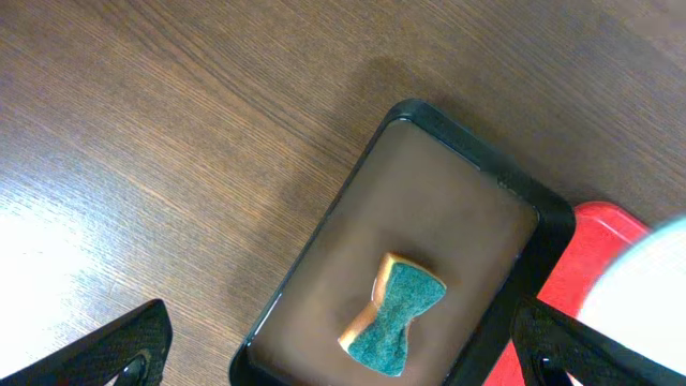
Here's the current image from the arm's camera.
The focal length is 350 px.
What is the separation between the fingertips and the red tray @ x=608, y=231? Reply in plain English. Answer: That's about 35.2 cm.
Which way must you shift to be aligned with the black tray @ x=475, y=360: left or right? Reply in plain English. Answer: Looks like right.
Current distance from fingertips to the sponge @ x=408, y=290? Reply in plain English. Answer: The sponge is 20.3 cm away.
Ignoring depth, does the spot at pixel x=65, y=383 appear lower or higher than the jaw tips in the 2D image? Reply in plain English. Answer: The spot at pixel x=65, y=383 is lower in the 2D image.
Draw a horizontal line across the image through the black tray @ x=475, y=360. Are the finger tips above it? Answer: Yes.
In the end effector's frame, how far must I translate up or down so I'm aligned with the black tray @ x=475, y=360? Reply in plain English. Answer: Shift 19.9 cm down.
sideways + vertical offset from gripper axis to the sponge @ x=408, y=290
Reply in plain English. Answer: To line the gripper up with the sponge @ x=408, y=290 in its own frame, it should move 5.2 cm right and 12.5 cm down.
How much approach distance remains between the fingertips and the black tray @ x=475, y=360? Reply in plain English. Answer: Roughly 14.2 cm.
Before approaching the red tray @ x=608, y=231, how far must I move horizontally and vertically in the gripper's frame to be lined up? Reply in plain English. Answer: It's 25.6 cm right and 10.9 cm down in the gripper's frame.
